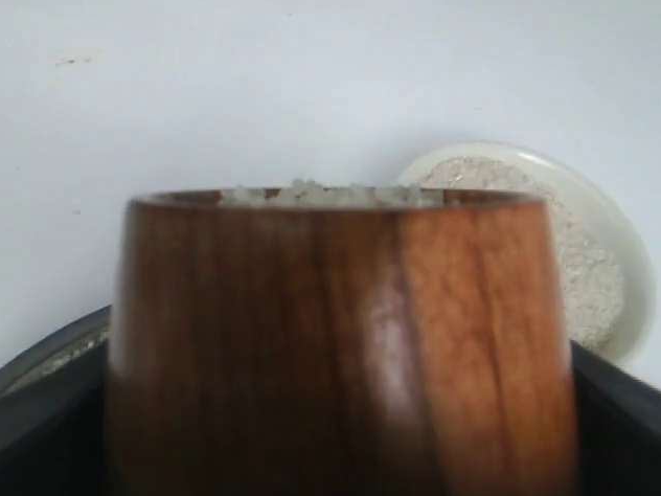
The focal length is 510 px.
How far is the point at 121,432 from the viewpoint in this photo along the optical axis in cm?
7.7

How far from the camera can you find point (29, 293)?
23.9 cm

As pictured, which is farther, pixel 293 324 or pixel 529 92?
pixel 529 92

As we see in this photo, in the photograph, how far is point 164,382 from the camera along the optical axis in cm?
7.1

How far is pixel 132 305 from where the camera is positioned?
0.077m

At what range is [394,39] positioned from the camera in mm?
386

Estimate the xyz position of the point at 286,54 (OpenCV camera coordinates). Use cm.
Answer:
(-3.1, -13.5, 35.8)

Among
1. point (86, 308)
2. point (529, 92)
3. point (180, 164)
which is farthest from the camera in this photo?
point (529, 92)

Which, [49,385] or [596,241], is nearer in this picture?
[49,385]

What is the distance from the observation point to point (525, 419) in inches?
2.92

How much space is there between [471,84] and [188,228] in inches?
13.56

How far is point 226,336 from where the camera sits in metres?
0.067

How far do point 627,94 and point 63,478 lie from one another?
0.437 metres

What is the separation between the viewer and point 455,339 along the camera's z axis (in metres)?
0.069

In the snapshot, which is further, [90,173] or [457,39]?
[457,39]

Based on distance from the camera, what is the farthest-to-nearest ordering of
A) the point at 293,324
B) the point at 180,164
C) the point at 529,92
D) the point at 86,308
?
the point at 529,92 → the point at 180,164 → the point at 86,308 → the point at 293,324

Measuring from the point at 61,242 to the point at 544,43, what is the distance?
1.240 ft

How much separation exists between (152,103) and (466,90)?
21.4 centimetres

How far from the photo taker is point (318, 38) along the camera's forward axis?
14.69 inches

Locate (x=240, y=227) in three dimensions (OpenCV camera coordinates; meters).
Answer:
(-0.012, -0.003, 0.067)

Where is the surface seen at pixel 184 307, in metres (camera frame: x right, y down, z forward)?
(-0.019, 0.008, 0.069)
